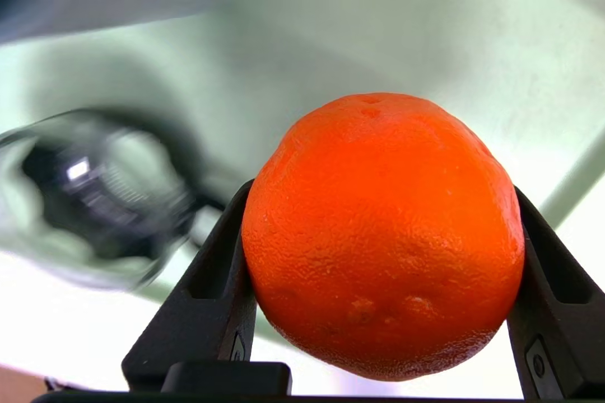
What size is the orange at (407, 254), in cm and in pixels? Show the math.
Real size ≈ 6.5 cm
Edge pixels: (269, 159), (503, 319)
Apparent size = √((503 − 269)² + (319 − 159)²) = 283 px
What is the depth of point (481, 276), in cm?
7.5
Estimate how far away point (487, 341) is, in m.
0.083
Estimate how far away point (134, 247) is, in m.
0.174
